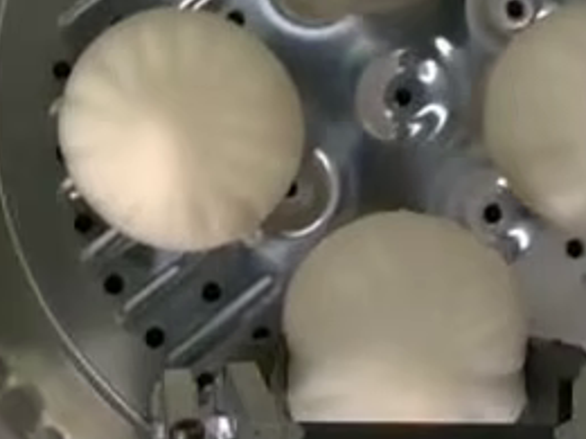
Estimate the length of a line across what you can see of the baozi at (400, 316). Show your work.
Actual size ≈ 7.3 cm
Endpoints: (285, 316), (524, 316)
Size in the image = 524 − 285 = 239 px
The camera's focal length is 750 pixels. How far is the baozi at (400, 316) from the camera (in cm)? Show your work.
Distance from the camera = focal length × actual size ÷ size in the image = 750 × 7.3 ÷ 239 = 22.9 cm
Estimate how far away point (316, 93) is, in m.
0.26
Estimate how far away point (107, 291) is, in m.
0.26
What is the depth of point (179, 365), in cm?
25.4
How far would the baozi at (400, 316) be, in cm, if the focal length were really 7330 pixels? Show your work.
Distance from the camera = focal length × actual size ÷ size in the image = 7330 × 7.3 ÷ 239 = 223.9 cm
